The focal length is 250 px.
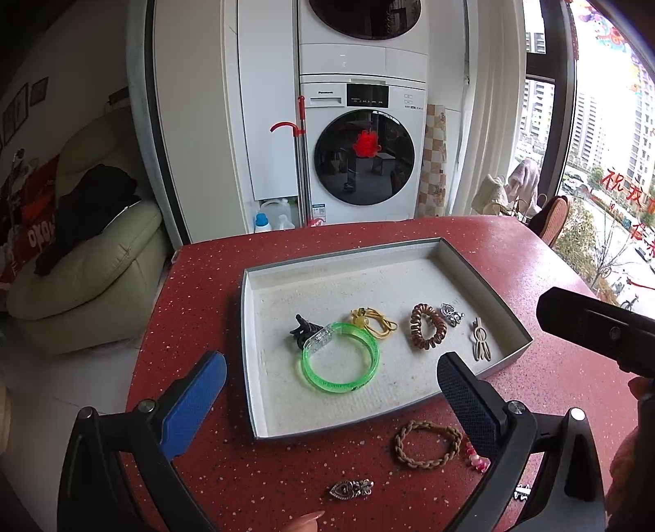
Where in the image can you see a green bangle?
[341,360]

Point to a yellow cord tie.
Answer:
(375,321)

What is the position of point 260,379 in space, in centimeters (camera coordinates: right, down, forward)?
(-6.9, 9.9, 23.1)

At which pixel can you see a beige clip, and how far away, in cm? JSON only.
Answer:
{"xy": [480, 346], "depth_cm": 24.2}

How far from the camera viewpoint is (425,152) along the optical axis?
1.161 m

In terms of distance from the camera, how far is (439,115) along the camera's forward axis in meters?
1.028

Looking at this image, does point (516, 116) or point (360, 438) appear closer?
point (360, 438)

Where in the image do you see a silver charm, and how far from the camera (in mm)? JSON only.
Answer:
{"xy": [451, 314], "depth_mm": 277}

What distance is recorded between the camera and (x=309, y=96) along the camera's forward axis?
87.2 centimetres

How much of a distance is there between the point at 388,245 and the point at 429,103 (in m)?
1.218

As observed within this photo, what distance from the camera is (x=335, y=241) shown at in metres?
0.419

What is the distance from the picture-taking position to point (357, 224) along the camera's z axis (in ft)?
1.513

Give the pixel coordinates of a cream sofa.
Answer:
(94,262)

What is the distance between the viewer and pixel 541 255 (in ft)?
1.269

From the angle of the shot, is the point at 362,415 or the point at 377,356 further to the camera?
the point at 377,356

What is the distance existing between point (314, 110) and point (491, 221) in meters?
0.863

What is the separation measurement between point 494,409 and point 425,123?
1.314m

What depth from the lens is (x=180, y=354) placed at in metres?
0.254

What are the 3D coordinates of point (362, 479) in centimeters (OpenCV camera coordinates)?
(2.6, 16.3, 15.9)

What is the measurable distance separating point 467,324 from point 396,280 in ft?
0.370

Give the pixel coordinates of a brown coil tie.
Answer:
(428, 332)

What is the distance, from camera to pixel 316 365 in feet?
0.794

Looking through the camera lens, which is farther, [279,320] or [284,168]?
[284,168]
